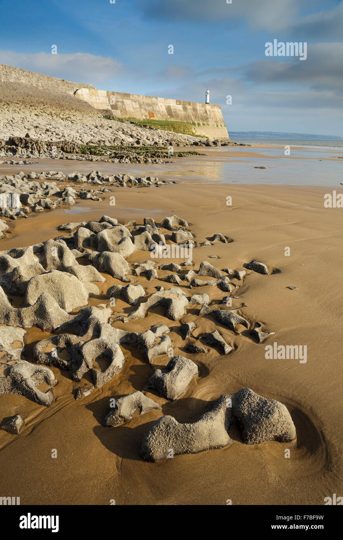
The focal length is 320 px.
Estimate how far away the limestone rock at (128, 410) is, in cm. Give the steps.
Edge pixels: (104, 424), (157, 403)
True size: about 37.9 cm
Size in pixels = sqrt((157 - 104)^2 + (424 - 403)^2) = 57 px
Depth = focal length * true size / size in pixels = 320 * 37.9 / 57 = 212.8 cm
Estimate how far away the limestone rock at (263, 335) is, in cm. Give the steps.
Edge pixels: (257, 342), (274, 332)
True size: about 18.3 cm
Size in pixels = sqrt((274 - 257)^2 + (342 - 332)^2) = 20 px
Depth = focal length * true size / size in pixels = 320 * 18.3 / 20 = 292.8 cm
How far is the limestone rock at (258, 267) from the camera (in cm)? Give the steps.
Edge pixels: (245, 264), (268, 272)
True size: about 34.8 cm
Size in pixels = sqrt((268 - 245)^2 + (272 - 264)^2) = 24 px
Depth = focal length * true size / size in pixels = 320 * 34.8 / 24 = 464.0 cm
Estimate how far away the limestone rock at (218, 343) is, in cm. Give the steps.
Edge pixels: (209, 333), (226, 353)
True size: about 24.1 cm
Size in pixels = sqrt((226 - 209)^2 + (353 - 333)^2) = 26 px
Depth = focal length * true size / size in pixels = 320 * 24.1 / 26 = 296.6 cm
